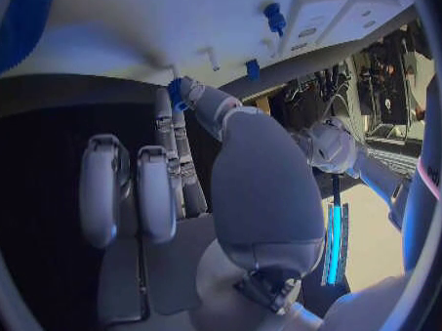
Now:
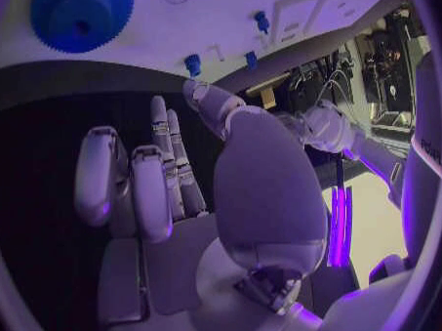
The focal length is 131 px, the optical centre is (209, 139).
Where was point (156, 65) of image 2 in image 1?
[126, 74]
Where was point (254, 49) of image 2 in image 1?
[258, 57]
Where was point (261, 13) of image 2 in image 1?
[276, 6]
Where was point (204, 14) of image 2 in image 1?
out of view
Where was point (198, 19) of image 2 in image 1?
[179, 2]
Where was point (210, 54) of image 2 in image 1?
[200, 60]
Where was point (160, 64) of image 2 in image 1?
[131, 73]
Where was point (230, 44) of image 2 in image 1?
[229, 48]
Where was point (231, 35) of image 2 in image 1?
[231, 35]
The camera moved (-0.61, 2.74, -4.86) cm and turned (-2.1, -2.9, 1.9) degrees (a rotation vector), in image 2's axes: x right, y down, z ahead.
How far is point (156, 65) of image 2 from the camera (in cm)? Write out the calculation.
Match in image 1: (126, 74)
Lens distortion: too large to triangulate
Depth ≈ 15.7 cm
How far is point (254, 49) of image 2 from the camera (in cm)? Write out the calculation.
Match in image 1: (258, 57)
Lens distortion: too large to triangulate
Depth ≈ 21.9 cm
